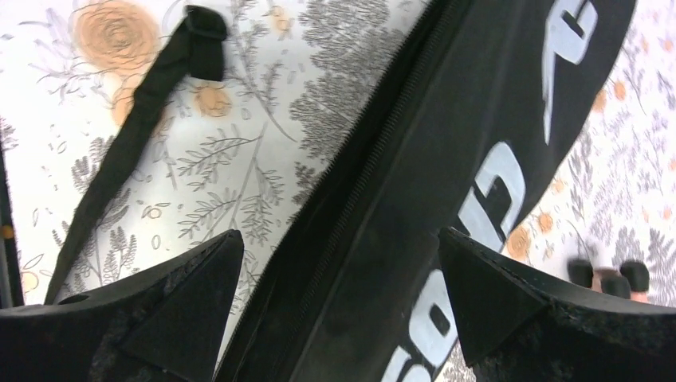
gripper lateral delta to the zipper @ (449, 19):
5.3 cm to the right
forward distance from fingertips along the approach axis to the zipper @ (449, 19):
9.1 cm
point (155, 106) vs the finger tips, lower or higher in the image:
higher
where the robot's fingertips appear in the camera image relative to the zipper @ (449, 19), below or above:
below
